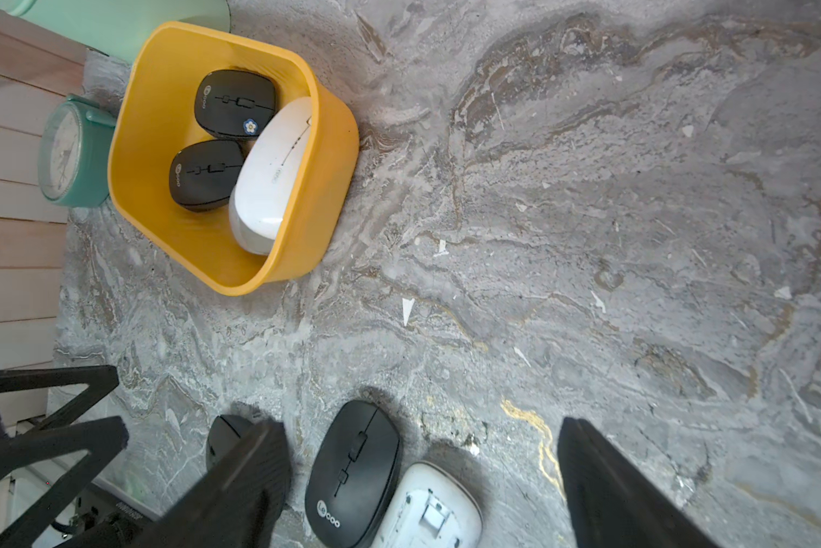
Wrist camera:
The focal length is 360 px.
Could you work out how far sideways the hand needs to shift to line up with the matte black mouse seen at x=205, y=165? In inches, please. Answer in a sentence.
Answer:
The left-right offset of the matte black mouse seen at x=205, y=165 with respect to the end effector is 7.9 in to the left.
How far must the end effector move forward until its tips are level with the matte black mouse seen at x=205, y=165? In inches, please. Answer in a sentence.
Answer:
Counting only the direction the gripper points, the matte black mouse seen at x=205, y=165 is ahead of the jaw tips by 10.1 in.
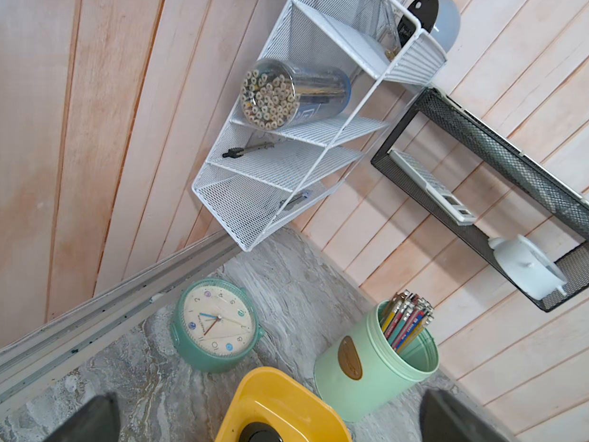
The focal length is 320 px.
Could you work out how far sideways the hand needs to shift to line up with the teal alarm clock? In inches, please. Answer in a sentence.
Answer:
The left-right offset of the teal alarm clock with respect to the end effector is 2.9 in to the left.
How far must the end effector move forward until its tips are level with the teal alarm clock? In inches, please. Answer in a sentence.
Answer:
Counting only the direction the gripper points, the teal alarm clock is ahead of the jaw tips by 10.6 in.
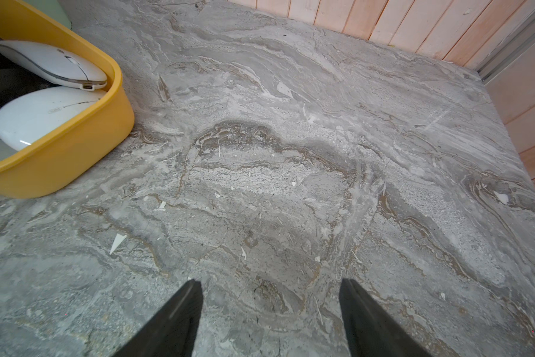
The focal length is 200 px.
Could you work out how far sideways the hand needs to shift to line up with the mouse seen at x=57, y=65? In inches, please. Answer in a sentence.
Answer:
The left-right offset of the mouse seen at x=57, y=65 with respect to the end effector is 8.7 in to the left.
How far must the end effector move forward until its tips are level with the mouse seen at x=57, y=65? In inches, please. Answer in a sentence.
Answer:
Counting only the direction the gripper points, the mouse seen at x=57, y=65 is ahead of the jaw tips by 6.5 in.
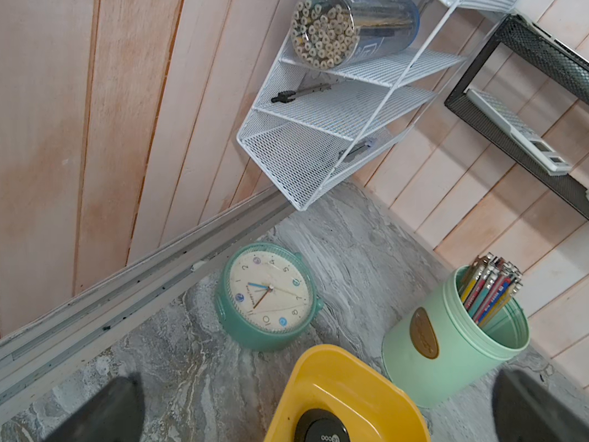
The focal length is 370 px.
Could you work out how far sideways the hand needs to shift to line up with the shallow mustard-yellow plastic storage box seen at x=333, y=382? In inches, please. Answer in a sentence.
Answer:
The left-right offset of the shallow mustard-yellow plastic storage box with respect to the end effector is 0.7 in to the right.
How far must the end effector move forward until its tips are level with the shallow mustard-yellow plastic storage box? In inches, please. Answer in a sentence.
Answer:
Counting only the direction the gripper points, the shallow mustard-yellow plastic storage box is ahead of the jaw tips by 8.6 in.
